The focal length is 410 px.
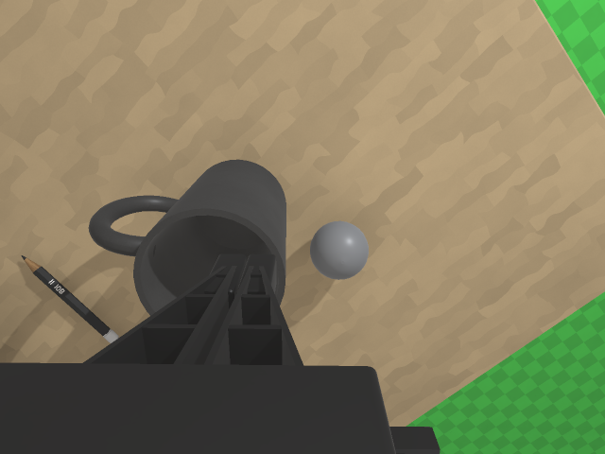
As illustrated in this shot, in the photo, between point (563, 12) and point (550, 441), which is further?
point (550, 441)

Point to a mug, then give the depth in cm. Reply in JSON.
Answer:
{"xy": [199, 235], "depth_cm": 27.6}

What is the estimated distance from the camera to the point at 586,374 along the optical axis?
126.9 centimetres

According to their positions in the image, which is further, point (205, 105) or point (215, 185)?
point (205, 105)

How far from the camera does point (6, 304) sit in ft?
1.00

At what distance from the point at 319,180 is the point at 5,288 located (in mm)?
244

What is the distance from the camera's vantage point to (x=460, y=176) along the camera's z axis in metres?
0.28

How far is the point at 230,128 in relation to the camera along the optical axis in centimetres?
26.7

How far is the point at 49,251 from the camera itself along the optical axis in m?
0.29

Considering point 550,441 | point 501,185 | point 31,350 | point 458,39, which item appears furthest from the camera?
point 550,441

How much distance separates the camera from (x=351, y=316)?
31.8 cm

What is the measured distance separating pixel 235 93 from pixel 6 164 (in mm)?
160

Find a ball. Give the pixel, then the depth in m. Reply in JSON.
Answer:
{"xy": [338, 250], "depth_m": 0.257}

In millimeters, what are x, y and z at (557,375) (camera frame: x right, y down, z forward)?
(794, 464, 1267)

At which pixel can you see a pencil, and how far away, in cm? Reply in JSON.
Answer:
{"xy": [71, 300], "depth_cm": 29.8}

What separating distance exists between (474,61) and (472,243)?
0.12 m

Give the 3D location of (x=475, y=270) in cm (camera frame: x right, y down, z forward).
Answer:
(13.1, 3.3, 30.8)

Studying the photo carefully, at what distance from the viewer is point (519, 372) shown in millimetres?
1258

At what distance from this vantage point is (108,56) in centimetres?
25.0

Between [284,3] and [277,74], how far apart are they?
0.131ft
